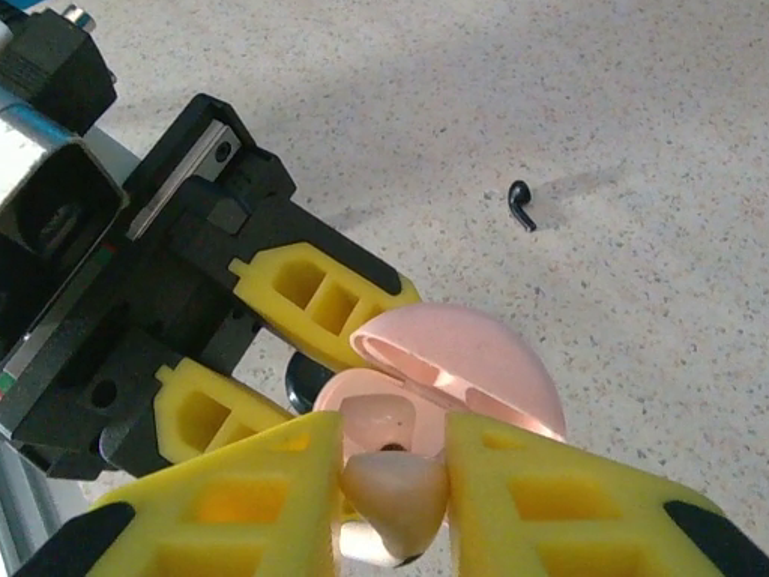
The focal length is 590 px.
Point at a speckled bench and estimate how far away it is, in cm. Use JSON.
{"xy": [684, 81], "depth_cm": 41.3}
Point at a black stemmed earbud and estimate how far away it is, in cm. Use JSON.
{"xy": [520, 205], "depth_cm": 36.2}
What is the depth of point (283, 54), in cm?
47.7
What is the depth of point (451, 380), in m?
0.114
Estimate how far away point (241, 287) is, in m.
0.134
